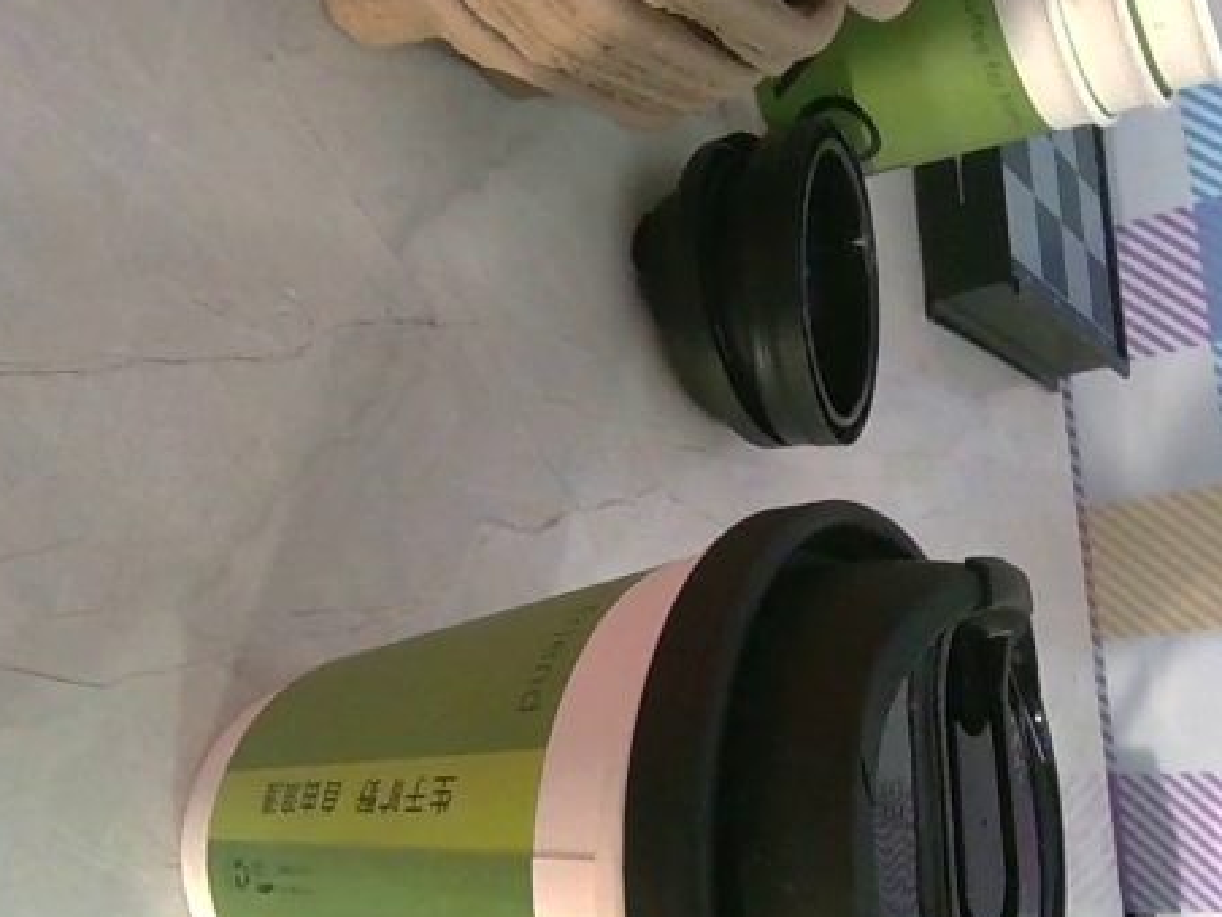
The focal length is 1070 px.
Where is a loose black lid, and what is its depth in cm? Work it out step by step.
Location: (779, 279)
Edge pixels: (744, 134), (768, 447)
Size in pixels = sqrt((768 - 744)^2 + (447 - 134)^2) = 314 px
Real size ≈ 8.4 cm
Distance from the camera = focal length * real size / size in pixels = 1070 * 8.4 / 314 = 28.6 cm
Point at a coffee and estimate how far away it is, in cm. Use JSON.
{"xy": [452, 837], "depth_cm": 12.6}
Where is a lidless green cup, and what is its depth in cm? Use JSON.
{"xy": [1020, 55], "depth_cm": 29.3}
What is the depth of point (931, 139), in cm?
33.0
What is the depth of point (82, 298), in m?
0.173
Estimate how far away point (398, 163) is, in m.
0.232
